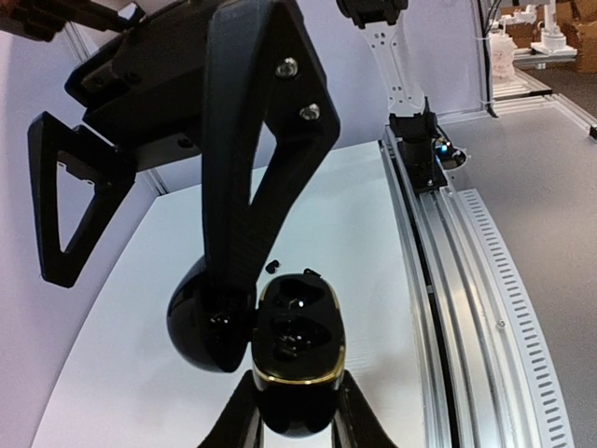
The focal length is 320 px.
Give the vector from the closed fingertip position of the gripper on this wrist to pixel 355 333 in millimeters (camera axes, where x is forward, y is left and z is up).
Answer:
(316, -81, -102)

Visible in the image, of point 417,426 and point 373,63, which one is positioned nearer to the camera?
point 417,426

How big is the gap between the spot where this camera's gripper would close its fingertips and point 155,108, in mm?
125

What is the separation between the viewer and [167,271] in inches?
25.75

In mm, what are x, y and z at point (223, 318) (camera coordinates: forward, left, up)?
(80, 19, -26)

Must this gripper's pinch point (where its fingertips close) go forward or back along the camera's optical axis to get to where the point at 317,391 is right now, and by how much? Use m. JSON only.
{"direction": "back", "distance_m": 0.027}

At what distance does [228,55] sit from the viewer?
7.2cm

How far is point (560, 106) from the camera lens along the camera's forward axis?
631 millimetres

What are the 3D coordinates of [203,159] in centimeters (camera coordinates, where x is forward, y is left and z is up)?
(7.5, 2.3, 1.5)

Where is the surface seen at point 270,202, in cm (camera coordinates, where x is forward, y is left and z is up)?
(9.7, 0.8, 0.5)

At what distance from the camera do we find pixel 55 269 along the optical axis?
108 millimetres

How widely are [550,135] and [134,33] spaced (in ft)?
2.671

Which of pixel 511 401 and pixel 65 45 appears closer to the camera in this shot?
pixel 511 401

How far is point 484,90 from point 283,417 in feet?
2.897

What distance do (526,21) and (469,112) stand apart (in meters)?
0.595

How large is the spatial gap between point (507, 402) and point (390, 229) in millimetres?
339

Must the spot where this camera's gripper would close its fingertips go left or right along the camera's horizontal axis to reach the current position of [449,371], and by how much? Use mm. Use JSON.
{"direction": "right", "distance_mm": 183}

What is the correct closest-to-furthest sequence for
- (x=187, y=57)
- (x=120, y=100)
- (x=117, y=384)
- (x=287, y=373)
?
(x=287, y=373) → (x=187, y=57) → (x=120, y=100) → (x=117, y=384)

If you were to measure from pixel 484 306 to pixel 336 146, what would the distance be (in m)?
0.599

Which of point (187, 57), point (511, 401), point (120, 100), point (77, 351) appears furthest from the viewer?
point (77, 351)

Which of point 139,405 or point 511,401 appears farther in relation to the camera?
point 139,405

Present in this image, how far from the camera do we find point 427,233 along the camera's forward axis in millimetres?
494

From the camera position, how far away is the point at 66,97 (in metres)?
0.657

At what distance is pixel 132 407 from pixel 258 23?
55.3 cm

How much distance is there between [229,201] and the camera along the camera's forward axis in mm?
74

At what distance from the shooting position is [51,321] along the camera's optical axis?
0.532 meters

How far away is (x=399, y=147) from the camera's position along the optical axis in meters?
0.697
